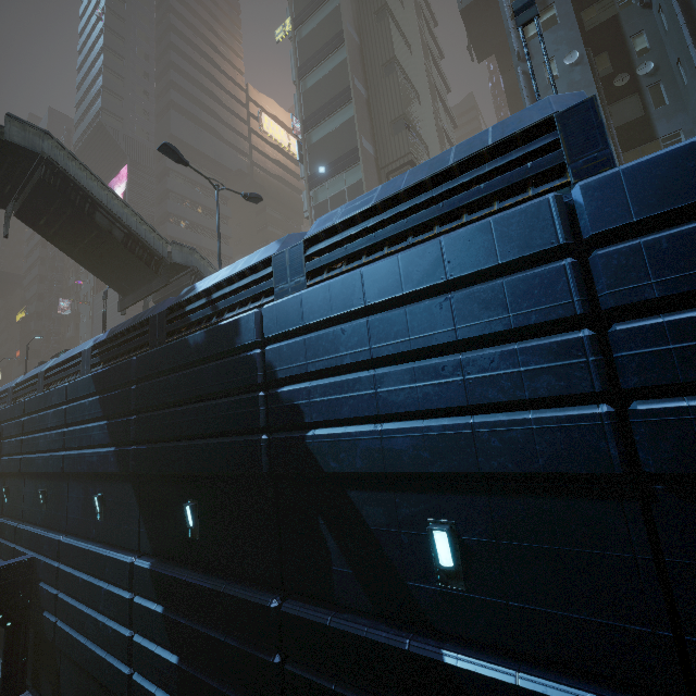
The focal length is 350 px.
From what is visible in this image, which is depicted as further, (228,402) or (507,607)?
(228,402)

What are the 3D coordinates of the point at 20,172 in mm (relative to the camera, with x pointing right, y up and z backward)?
(-14214, 7614, -15086)

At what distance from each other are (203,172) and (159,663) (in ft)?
169

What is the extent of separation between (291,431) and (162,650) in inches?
280

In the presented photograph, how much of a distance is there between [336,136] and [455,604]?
3361cm

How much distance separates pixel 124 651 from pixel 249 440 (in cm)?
800

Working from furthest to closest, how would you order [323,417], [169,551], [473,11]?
[473,11]
[169,551]
[323,417]

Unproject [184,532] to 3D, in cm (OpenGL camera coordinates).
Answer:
(-424, -478, -902)

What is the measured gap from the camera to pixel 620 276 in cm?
409

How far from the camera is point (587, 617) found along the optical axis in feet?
13.5

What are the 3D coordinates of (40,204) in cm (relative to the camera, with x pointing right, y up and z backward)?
(-1400, 652, -1586)

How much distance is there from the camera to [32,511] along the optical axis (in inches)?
636

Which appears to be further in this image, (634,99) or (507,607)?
(634,99)

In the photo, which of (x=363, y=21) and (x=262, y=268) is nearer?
(x=262, y=268)

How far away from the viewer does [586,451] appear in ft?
13.5

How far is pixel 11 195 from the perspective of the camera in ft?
53.7

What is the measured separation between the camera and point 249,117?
55.5m

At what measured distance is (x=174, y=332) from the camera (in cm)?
1123

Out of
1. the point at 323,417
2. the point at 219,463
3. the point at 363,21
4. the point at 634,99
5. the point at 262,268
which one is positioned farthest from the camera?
the point at 363,21

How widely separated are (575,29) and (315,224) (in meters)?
20.1

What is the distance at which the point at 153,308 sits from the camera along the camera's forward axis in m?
12.6

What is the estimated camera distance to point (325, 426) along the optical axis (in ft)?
21.9

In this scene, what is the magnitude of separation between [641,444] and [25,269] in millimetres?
81174
